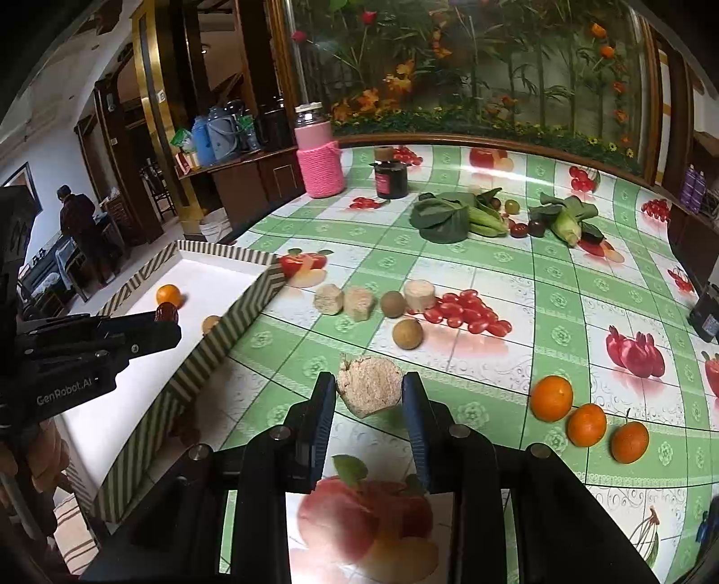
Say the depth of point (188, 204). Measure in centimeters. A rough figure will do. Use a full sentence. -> Point (188, 204) sits 179 centimeters from the camera.
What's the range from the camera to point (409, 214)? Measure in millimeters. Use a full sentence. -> The distance from the camera to point (409, 214) is 400 millimeters.
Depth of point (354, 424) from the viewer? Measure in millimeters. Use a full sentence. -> Seen from the camera, point (354, 424) lies at a depth of 179 millimeters.
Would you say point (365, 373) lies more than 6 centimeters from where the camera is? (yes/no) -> yes
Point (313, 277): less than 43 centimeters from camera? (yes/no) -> yes
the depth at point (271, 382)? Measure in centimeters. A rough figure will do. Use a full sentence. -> Point (271, 382) appears at a camera distance of 21 centimeters.
